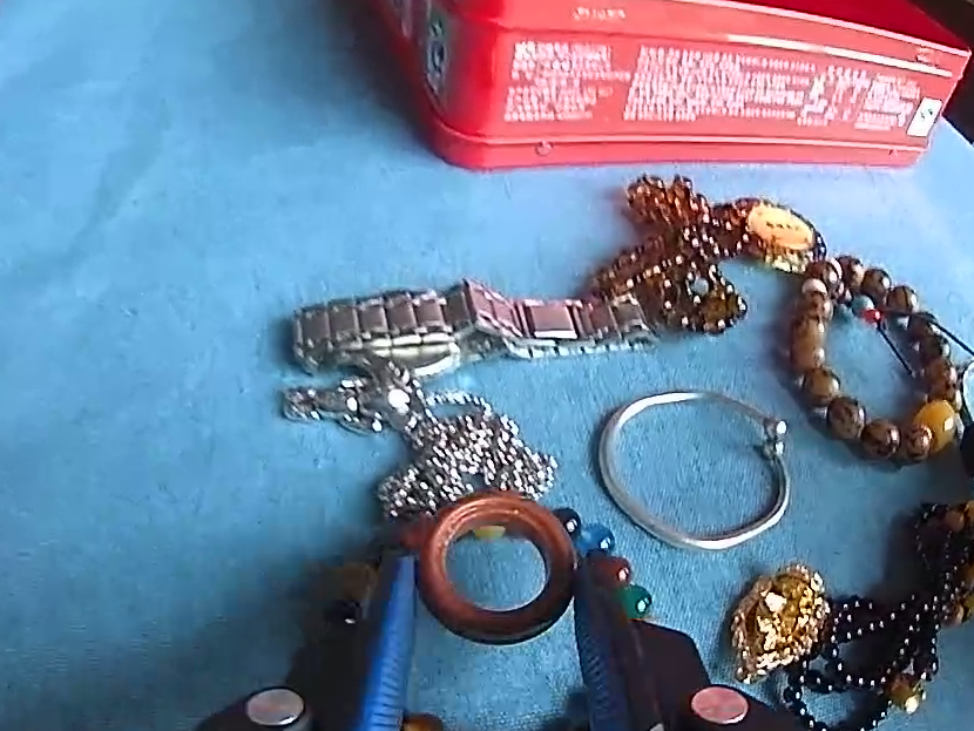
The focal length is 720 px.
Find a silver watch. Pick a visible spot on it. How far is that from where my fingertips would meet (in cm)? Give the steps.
Where the fingertips would meet: pixel (492, 573), depth ≈ 13.1 cm
Silver watch: pixel (425, 330), depth ≈ 17.6 cm
Ahead = object depth - fingertip depth = 17.6 - 13.1 = 4.5 cm
Right of the fingertips ≈ -1.6 cm
Down from the fingertips ≈ -4.8 cm
Total distance = sqrt(ahead^2 + right^2 + down^2) = sqrt(4.5^2 + (-1.6)^2 + (-4.8)^2) = 6.8 cm
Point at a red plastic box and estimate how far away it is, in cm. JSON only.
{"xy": [568, 17], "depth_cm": 19.7}
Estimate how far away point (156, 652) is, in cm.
12.4
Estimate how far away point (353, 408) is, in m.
0.166
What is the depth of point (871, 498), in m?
0.171
